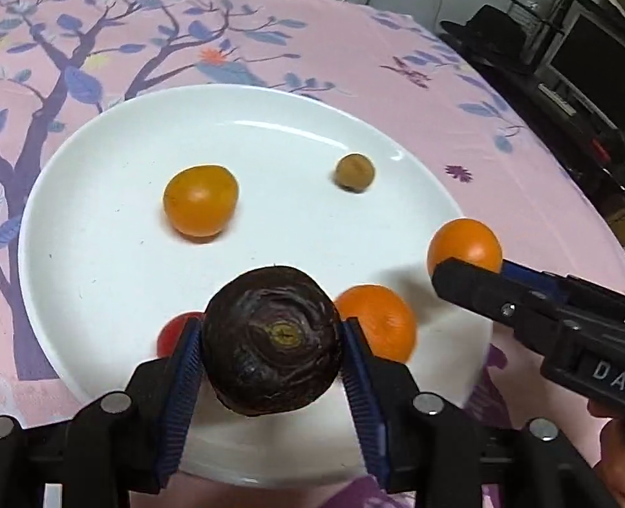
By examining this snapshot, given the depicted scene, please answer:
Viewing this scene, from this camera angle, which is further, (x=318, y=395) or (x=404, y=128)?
(x=404, y=128)

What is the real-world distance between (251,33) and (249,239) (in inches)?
11.73

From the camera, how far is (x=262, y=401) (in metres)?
0.107

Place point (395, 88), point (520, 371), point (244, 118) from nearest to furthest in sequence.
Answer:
point (520, 371), point (244, 118), point (395, 88)

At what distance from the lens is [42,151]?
20.9cm

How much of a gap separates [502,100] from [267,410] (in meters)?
0.545

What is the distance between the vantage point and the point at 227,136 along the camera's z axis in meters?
0.260

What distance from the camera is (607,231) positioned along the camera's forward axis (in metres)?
0.388

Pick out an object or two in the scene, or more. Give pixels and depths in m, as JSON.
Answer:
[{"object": "yellow-orange fruit", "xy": [200, 200], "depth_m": 0.189}, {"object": "white plate", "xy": [121, 167], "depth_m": 0.212}]

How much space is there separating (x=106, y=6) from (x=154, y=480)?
47.7 cm

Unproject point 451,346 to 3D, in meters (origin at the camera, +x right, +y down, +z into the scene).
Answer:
(0.076, 0.050, 0.204)

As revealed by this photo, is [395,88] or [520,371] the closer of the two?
[520,371]

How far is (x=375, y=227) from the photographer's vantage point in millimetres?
264

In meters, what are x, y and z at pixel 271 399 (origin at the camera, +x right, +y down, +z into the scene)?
(-0.011, 0.041, 0.107)

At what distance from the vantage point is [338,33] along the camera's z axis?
477 mm

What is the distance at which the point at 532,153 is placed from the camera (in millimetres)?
421

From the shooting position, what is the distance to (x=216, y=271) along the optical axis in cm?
20.4
